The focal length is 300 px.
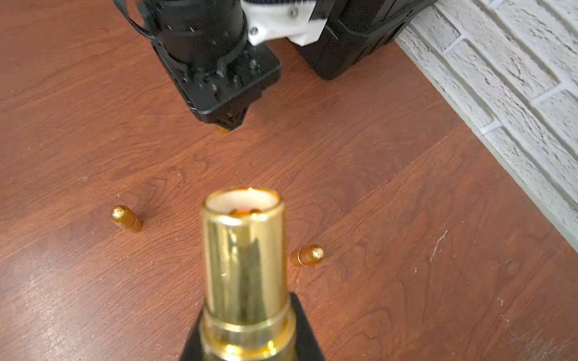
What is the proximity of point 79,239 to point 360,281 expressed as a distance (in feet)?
1.096

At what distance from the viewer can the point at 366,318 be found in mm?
380

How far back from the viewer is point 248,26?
193mm

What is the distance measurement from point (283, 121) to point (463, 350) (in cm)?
34.4

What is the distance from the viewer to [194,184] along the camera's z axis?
36.9 centimetres

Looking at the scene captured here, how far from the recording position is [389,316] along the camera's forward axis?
0.388 m

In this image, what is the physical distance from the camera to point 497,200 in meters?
0.481

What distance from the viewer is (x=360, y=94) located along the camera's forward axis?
478 millimetres

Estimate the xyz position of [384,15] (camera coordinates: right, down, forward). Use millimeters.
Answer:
(117, -192, 363)

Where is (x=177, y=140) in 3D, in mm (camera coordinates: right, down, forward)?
(-151, -50, 378)

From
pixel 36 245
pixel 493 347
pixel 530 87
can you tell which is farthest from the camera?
pixel 530 87

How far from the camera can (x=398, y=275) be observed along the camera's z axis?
15.99 inches

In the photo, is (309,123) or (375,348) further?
(309,123)

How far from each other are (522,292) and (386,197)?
207mm

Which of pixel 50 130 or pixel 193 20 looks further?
pixel 50 130

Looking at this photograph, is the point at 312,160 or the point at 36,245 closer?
the point at 36,245

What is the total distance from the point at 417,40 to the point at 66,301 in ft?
2.077

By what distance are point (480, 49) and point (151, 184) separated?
1.702 feet

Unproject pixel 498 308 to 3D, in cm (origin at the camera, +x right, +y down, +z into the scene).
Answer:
(26.3, 14.8, 42.9)

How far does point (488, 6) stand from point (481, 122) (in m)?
0.173

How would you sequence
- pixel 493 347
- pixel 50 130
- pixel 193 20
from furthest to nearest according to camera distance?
pixel 493 347
pixel 50 130
pixel 193 20

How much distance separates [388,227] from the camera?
422mm

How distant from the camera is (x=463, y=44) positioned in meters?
0.489
